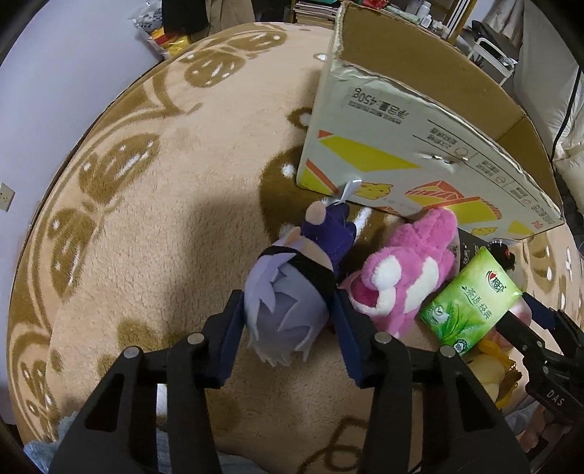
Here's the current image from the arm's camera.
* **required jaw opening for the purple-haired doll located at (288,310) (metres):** 0.043
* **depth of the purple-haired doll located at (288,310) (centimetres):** 9.9
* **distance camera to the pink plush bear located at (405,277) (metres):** 0.114
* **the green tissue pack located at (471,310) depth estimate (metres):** 0.116
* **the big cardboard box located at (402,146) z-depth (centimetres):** 9.5
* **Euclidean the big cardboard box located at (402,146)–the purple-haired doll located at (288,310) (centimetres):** 9.7
